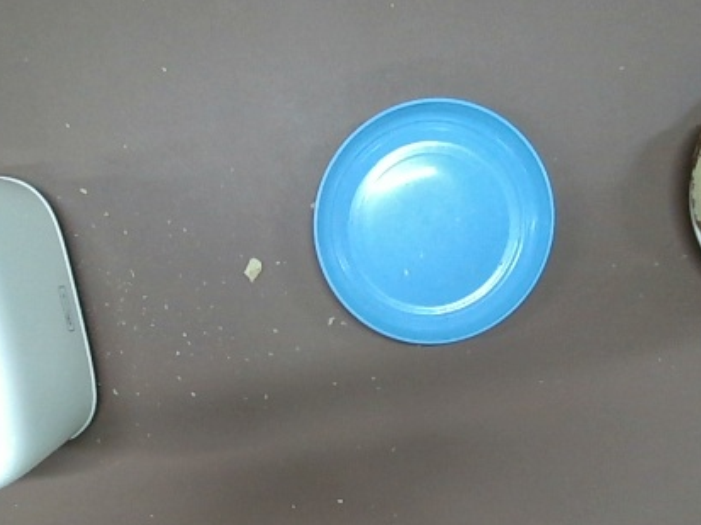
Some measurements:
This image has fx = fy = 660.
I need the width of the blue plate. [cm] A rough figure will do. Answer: 20 centimeters
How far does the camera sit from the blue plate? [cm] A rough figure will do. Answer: 55 centimeters
